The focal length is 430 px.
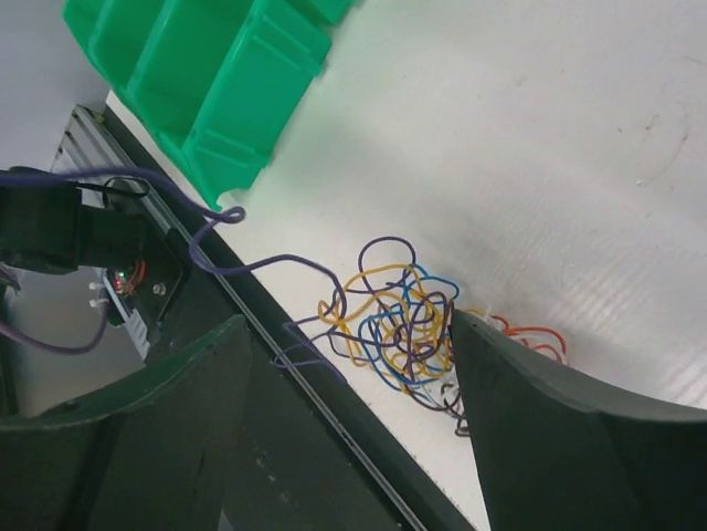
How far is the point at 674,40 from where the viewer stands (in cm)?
21.9

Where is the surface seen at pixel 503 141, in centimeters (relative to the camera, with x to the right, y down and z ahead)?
(9.1, -8.0, 26.3)

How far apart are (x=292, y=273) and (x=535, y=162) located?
0.197 metres

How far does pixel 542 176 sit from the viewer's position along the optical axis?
0.248 metres

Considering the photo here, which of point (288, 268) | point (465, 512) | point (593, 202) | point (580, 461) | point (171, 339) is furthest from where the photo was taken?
point (171, 339)

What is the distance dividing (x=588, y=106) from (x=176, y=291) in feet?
1.239

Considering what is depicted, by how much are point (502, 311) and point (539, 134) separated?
106 millimetres

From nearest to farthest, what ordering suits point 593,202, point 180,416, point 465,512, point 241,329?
point 180,416
point 241,329
point 593,202
point 465,512

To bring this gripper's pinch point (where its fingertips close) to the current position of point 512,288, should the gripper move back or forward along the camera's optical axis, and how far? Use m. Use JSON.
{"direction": "forward", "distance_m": 0.101}

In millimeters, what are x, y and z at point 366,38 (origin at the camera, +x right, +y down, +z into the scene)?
(9, -182, 334)

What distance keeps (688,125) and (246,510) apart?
15.37 inches

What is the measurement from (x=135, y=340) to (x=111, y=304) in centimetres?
7.7

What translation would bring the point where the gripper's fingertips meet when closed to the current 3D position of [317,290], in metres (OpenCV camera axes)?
(-0.027, -0.003, 0.185)

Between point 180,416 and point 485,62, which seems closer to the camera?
point 180,416

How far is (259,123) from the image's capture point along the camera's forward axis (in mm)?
348

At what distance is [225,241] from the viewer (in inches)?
15.92

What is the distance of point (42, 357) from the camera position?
60.2 centimetres

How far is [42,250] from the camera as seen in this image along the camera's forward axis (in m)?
0.365

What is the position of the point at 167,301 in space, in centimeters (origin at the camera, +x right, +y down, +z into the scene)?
(-18.8, 3.0, 43.0)

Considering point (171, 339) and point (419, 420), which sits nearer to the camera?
point (419, 420)

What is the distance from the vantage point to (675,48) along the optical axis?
218mm

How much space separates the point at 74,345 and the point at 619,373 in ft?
1.981

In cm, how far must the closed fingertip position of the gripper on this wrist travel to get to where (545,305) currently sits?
14.0

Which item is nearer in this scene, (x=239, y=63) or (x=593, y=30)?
(x=593, y=30)

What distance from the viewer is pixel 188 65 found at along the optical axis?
38.8cm

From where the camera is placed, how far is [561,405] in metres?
0.072

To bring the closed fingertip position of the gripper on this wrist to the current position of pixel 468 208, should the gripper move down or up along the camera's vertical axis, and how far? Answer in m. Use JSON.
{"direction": "up", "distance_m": 0.057}
